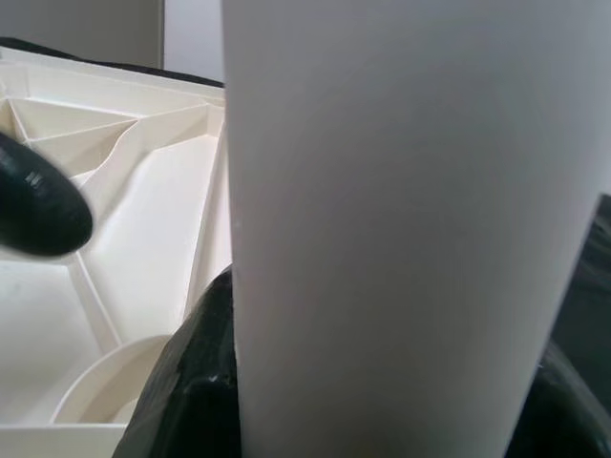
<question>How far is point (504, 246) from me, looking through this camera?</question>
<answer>The camera is 5.0 cm from point (504, 246).</answer>
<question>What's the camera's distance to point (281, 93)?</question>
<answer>Approximately 4.8 cm.</answer>
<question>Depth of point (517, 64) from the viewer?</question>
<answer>I'd estimate 4.2 cm.</answer>
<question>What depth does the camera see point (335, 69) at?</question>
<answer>Point (335, 69) sits about 4.5 cm away.</answer>
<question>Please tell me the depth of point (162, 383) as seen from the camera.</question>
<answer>Estimated at 5.9 cm.</answer>
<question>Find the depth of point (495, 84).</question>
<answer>4.2 cm from the camera.</answer>
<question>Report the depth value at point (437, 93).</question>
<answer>4.3 cm from the camera.</answer>
